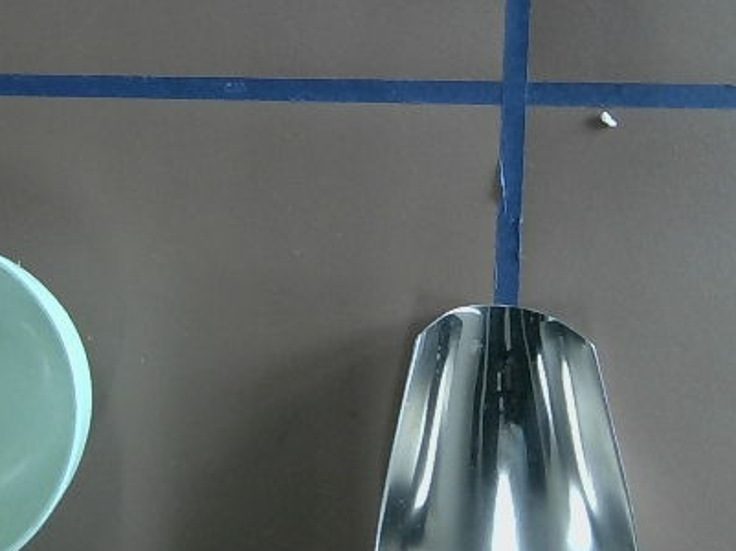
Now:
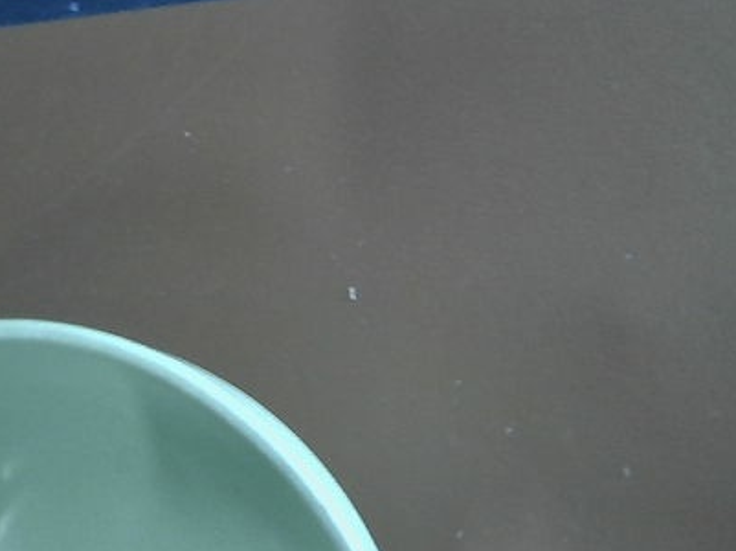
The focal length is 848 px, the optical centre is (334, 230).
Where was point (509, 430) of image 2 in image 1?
[91, 339]
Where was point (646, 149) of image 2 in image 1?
[169, 203]
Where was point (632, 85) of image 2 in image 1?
[166, 169]
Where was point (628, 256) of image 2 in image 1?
[155, 255]
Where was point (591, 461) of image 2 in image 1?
[128, 356]
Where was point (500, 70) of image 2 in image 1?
[104, 153]
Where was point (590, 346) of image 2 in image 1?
[133, 299]
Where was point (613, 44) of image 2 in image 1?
[159, 147]
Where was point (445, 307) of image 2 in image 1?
[65, 274]
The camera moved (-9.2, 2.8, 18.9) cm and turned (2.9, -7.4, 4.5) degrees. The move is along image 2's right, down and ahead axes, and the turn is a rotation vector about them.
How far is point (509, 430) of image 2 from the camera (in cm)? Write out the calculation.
Match in image 1: (91, 339)
Lens distortion: small
Corrected for the turn = (91, 339) rotated by (-2.9, 7.4, -4.5) degrees = (215, 394)
Shift in x = 215 - 509 = -294 px
Pixels from centre = 215 - 334 = -119 px
Depth = (focal length × move right - pixels from centre × move ahead) / shift = (848 × (-9.2) - (-119) × 18.9) / (-294) = (-7801.6 - (-2249.1)) / (-294) = -5552.5 / (-294) = 18.9 cm
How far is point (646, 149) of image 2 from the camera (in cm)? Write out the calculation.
Match in image 1: (169, 203)
Lens distortion: small
Corrected for the turn = (169, 203) rotated by (-2.9, 7.4, -4.5) degrees = (280, 255)
Shift in x = 280 - 646 = -366 px
Pixels from centre = 280 - 334 = -54 px
Depth = (focal length × move right - pixels from centre × move ahead) / shift = (848 × (-9.2) - (-54) × 18.9) / (-366) = (-7801.6 - (-1020.6)) / (-366) = -6781 / (-366) = 18.5 cm
